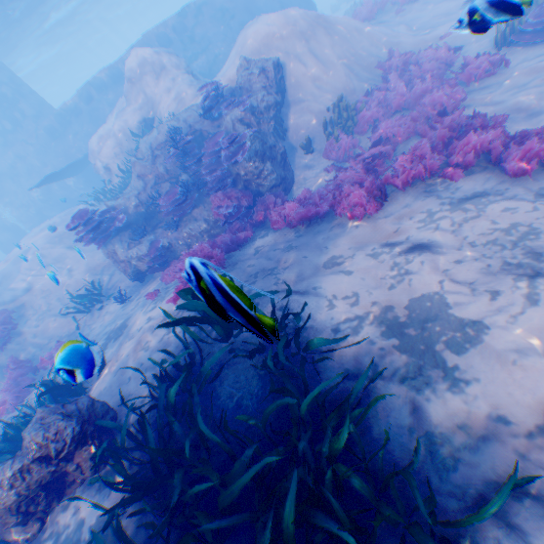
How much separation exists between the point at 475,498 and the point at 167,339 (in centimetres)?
502

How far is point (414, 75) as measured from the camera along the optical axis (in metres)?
10.7

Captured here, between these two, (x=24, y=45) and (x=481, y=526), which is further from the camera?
(x=24, y=45)

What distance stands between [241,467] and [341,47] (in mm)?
13990

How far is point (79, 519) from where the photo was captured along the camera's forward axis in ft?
14.2

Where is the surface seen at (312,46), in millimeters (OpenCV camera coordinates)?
(1470, -8311, 11611)

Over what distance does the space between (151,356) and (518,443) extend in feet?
17.9

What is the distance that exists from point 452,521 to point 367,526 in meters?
0.78

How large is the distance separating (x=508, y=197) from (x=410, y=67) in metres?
8.11

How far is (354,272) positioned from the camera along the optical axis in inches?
217

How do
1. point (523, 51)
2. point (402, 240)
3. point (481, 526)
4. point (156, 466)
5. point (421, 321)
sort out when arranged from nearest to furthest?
point (481, 526) → point (156, 466) → point (421, 321) → point (402, 240) → point (523, 51)

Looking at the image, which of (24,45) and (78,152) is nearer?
(78,152)

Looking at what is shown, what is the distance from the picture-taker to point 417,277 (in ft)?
16.1

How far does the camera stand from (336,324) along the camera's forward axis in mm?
4798

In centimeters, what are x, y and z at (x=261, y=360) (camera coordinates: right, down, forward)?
(-16, 133, 467)

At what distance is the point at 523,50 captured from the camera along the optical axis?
9201mm

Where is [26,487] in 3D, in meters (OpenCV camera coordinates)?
(-3.36, 2.96, 4.21)

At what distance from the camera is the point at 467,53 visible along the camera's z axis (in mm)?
10867

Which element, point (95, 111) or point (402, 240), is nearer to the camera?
point (402, 240)

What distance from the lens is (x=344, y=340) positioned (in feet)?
15.0

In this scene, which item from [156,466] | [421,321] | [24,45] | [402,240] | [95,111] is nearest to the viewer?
[156,466]

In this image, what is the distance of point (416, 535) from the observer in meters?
2.61

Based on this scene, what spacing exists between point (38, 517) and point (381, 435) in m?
5.14
